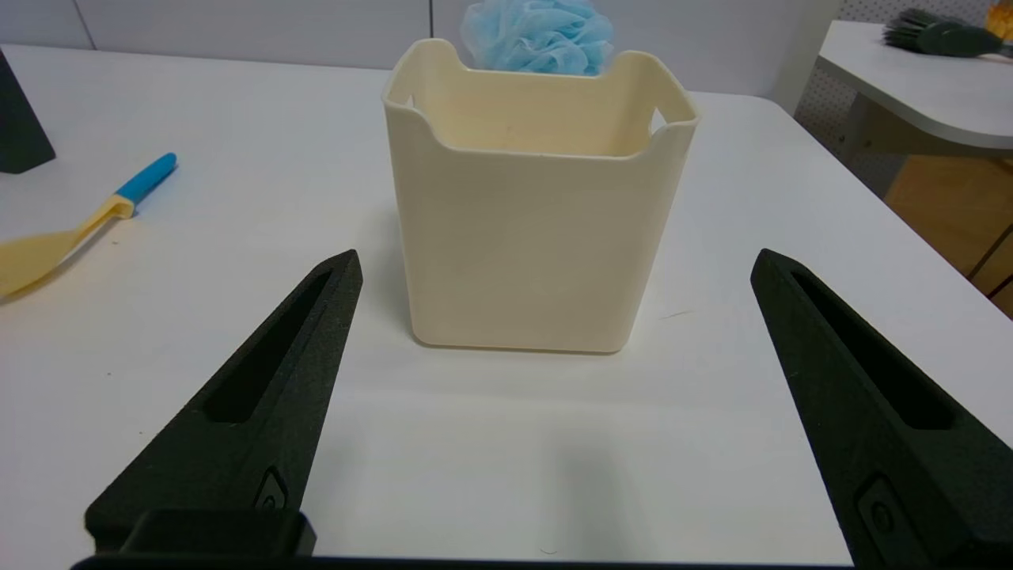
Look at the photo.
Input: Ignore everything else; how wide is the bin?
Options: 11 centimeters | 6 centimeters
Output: 11 centimeters
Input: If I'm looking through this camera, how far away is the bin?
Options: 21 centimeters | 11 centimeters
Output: 21 centimeters
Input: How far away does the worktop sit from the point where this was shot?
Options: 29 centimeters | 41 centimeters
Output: 41 centimeters
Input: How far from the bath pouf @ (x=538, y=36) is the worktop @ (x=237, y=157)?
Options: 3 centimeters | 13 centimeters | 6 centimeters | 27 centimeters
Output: 27 centimeters
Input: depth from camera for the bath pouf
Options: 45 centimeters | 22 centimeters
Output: 45 centimeters
